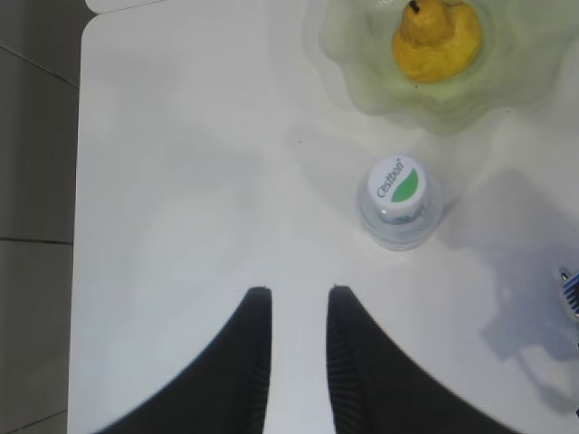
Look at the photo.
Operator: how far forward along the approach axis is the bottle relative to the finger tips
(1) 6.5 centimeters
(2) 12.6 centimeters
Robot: 2
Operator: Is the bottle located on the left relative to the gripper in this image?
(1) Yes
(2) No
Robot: 2
